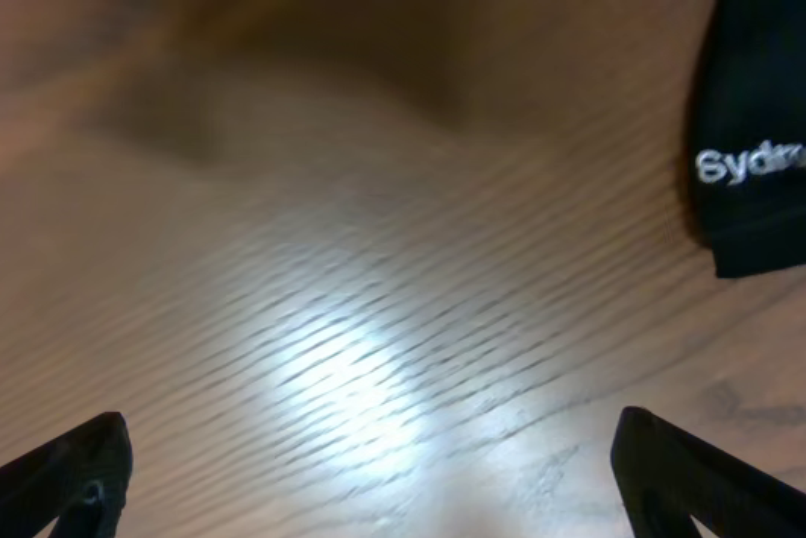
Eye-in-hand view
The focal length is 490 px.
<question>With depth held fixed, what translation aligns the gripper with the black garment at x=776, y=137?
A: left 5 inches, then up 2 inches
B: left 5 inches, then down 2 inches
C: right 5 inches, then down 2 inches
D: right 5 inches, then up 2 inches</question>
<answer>D</answer>
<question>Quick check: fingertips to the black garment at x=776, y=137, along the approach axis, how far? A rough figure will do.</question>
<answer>3 inches</answer>
